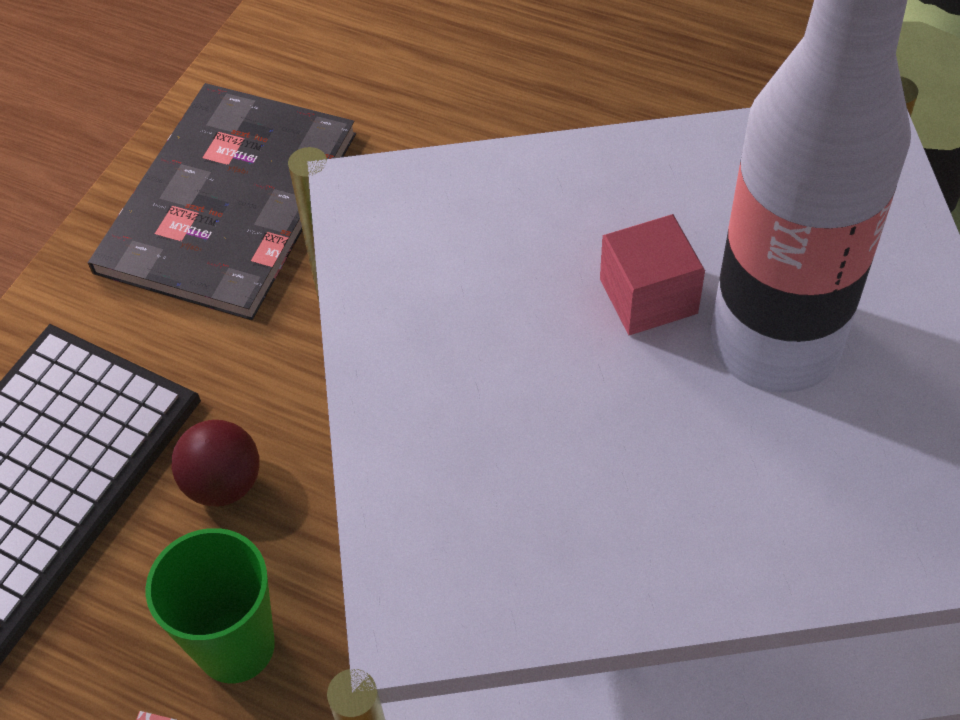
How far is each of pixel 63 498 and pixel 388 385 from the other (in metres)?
0.377

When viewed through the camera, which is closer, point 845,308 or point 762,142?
point 762,142

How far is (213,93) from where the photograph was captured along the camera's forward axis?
44.03 inches

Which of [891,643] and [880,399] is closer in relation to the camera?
[880,399]

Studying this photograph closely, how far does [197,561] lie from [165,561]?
2.6 centimetres

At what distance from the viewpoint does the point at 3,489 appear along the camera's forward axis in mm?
919

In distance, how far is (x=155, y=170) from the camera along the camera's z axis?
1.074 metres

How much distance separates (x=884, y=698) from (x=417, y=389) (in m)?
0.277

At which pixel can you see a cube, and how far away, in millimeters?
(651, 274), 614 millimeters

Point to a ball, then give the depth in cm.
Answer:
(215, 463), 88.4 cm

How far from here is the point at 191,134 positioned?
1094mm

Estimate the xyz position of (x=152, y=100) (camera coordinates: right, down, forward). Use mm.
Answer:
(-486, -385, 2068)

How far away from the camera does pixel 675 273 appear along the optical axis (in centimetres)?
61.4

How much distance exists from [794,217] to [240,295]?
22.15 inches

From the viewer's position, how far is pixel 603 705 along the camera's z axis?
0.683 metres

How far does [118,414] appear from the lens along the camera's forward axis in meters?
0.949

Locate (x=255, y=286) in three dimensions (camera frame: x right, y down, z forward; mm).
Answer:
(-163, -53, 1008)

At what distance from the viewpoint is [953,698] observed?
2.228 ft

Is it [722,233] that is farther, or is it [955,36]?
[955,36]
